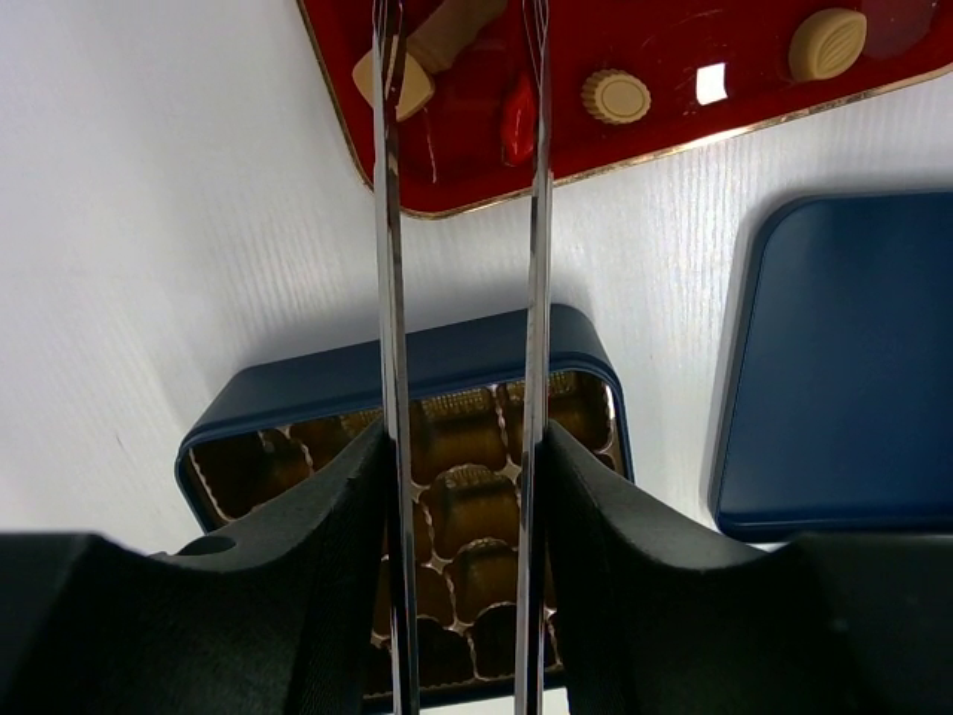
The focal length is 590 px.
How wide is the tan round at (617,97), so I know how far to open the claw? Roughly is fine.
1 in.
